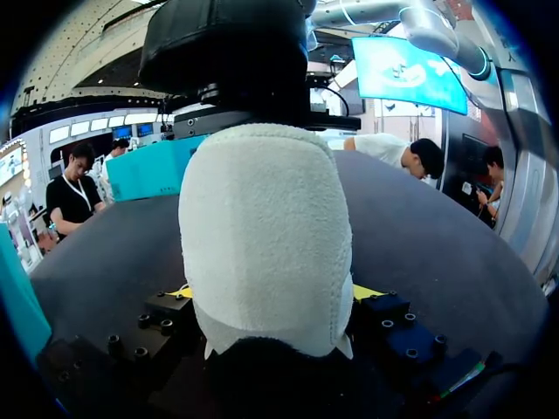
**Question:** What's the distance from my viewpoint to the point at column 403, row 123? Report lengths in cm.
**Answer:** 282.0

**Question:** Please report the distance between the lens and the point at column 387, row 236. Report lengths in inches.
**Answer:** 8.0

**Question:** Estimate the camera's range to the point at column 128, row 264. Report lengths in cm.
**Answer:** 17.1

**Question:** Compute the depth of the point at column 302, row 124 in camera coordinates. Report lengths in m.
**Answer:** 0.108

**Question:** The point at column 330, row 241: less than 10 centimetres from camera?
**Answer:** yes

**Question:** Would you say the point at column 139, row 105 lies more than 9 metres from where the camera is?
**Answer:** no

